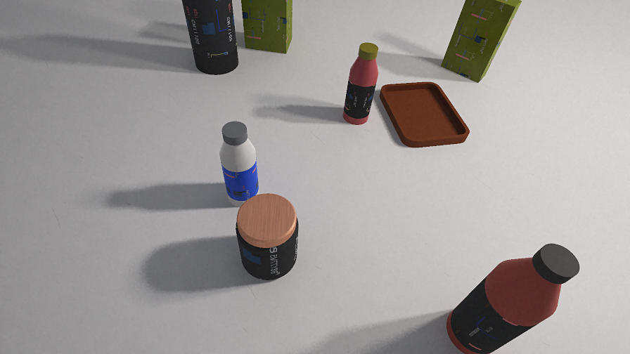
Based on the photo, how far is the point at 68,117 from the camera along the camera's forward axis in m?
0.62

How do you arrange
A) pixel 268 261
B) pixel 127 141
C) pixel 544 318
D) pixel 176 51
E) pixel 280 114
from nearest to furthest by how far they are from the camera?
pixel 544 318, pixel 268 261, pixel 127 141, pixel 280 114, pixel 176 51

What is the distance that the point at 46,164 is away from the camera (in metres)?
0.55

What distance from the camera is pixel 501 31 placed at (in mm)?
684

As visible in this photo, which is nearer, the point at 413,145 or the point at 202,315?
the point at 202,315

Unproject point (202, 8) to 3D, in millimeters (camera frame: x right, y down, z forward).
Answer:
(-195, -293, 625)

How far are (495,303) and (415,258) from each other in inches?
6.23

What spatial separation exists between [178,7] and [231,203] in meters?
0.63

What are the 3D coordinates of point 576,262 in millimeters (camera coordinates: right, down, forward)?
(212, 69, 291)

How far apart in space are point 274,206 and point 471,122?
1.503ft

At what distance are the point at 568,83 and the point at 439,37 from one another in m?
0.30

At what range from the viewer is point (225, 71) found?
0.73 m

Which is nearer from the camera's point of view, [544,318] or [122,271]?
[544,318]

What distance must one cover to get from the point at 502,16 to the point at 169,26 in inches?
27.96

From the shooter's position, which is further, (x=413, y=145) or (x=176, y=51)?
(x=176, y=51)

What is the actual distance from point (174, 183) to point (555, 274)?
48.4 cm

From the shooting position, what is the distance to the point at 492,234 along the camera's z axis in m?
0.52

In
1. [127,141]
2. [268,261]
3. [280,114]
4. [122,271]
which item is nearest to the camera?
[268,261]

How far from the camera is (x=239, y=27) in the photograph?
85.6 centimetres

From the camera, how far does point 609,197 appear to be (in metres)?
0.58

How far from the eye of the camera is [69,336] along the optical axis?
1.311 ft

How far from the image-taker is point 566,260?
0.29m

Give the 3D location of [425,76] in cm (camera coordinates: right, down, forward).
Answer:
(23.8, -21.7, 77.5)
